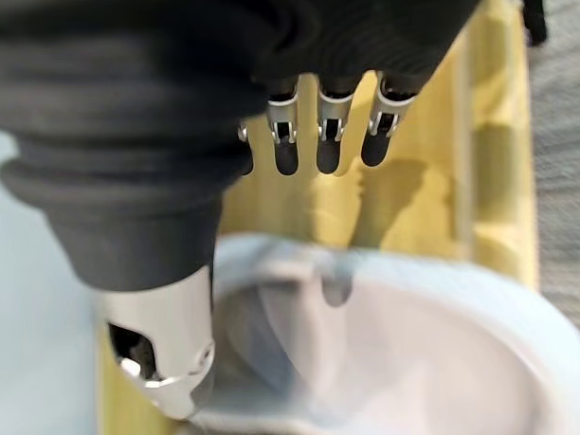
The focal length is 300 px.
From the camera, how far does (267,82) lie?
0.227 feet

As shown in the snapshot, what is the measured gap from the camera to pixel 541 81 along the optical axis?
0.484 m

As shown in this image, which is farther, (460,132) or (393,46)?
(460,132)

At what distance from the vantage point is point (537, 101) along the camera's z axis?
19.19 inches

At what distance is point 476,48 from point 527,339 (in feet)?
0.468

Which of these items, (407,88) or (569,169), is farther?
(569,169)

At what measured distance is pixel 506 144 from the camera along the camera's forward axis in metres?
0.159

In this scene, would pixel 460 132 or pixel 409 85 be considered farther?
pixel 460 132

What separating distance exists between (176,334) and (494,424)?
133 millimetres

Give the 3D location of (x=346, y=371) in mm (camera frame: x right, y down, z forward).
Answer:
(29, 80, 155)

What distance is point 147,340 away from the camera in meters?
0.063

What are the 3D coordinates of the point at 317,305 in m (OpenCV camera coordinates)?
(0.014, 0.047, 0.159)

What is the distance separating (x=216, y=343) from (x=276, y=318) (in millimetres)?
34

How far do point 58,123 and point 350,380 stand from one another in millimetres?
161

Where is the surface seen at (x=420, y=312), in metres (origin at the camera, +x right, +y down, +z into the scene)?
(0.064, 0.046, 0.149)

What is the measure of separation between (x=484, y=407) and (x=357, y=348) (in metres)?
0.056

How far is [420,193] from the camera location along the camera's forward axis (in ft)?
0.578

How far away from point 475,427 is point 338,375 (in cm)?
5.9

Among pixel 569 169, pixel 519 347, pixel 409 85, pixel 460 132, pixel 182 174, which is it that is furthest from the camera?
pixel 569 169

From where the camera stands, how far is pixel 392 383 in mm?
147

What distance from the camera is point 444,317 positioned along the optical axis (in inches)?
5.77

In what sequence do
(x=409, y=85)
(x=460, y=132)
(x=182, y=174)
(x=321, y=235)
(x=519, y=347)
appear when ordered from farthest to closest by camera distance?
(x=321, y=235) > (x=460, y=132) > (x=519, y=347) > (x=409, y=85) > (x=182, y=174)

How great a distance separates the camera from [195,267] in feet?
0.204
